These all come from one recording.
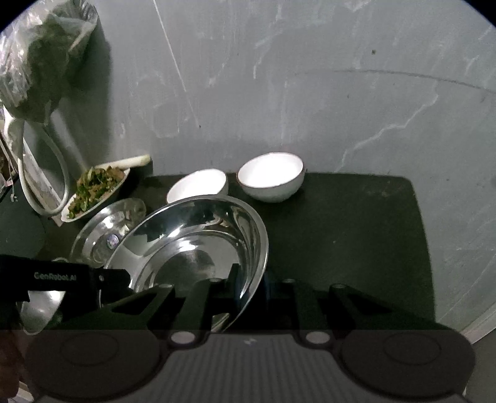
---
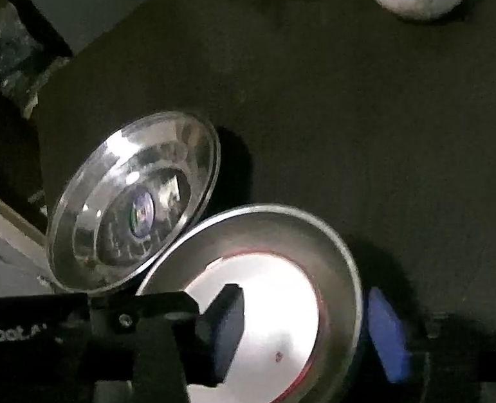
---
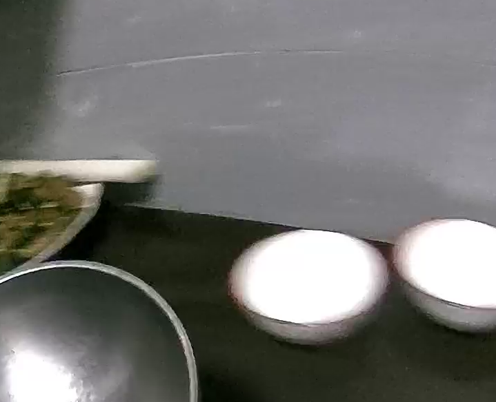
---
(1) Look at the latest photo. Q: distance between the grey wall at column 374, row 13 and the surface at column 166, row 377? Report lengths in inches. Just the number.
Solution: 9
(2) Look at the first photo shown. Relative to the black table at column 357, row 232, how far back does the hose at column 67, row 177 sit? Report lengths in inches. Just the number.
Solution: 13
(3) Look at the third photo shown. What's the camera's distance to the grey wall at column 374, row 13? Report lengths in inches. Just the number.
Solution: 11
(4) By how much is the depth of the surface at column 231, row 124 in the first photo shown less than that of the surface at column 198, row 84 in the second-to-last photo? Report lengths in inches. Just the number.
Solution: 6
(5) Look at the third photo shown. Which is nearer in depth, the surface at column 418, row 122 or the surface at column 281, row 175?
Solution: surface at column 418, row 122
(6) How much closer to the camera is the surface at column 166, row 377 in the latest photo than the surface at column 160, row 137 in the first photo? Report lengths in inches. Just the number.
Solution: 8
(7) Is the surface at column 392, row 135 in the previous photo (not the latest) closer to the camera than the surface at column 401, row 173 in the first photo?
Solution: no
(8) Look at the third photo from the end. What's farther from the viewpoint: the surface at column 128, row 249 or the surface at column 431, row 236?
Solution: surface at column 431, row 236
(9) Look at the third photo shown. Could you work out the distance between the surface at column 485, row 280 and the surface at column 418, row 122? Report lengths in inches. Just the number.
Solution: 4
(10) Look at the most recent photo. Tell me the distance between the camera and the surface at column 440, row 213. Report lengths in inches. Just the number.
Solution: 13
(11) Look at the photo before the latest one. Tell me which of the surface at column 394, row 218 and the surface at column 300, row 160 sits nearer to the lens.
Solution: surface at column 394, row 218
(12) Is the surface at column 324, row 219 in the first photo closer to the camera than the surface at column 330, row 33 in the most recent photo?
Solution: yes
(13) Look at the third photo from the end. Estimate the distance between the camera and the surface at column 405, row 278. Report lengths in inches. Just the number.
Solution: 6
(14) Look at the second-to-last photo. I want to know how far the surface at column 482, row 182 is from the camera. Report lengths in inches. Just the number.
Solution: 10
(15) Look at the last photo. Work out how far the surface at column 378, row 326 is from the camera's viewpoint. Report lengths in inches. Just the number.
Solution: 12
